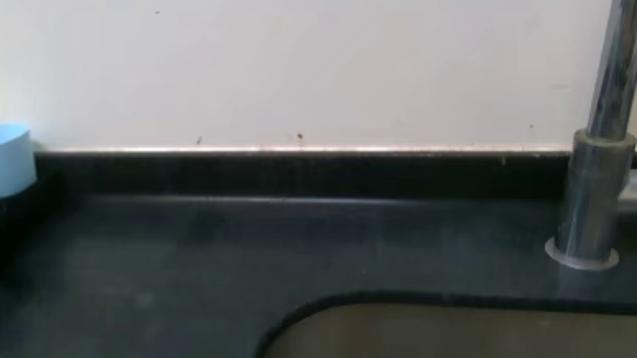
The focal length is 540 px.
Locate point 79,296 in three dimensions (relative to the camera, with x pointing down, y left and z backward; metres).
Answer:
(0.088, 0.180, -0.388)

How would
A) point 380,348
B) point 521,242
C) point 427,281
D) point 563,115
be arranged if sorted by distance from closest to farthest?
1. point 380,348
2. point 427,281
3. point 521,242
4. point 563,115

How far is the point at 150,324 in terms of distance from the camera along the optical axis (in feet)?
1.169

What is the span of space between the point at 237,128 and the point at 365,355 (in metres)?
0.270

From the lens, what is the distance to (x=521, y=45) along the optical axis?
464mm

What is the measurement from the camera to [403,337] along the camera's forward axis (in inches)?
13.58

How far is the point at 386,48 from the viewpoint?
18.80 inches

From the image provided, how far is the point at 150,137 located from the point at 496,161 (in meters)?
0.330

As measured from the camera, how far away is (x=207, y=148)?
52.5cm

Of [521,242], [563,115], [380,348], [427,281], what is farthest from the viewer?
[563,115]

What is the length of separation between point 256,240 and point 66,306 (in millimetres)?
156

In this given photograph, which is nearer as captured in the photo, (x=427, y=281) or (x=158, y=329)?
(x=158, y=329)

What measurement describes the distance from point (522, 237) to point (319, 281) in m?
0.169

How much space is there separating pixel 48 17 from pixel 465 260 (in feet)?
1.419

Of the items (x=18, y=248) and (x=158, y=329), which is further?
(x=18, y=248)

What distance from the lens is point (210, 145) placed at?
0.532 metres

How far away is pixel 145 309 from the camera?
37.0 cm

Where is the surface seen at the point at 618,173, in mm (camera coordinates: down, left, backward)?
(-3, -198, -370)

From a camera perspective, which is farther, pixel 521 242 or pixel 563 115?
pixel 563 115

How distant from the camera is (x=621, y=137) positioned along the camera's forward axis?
369mm

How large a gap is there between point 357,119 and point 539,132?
6.31 inches

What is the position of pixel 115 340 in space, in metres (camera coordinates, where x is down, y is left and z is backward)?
(0.107, 0.134, -0.342)

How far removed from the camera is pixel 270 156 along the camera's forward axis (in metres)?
0.508
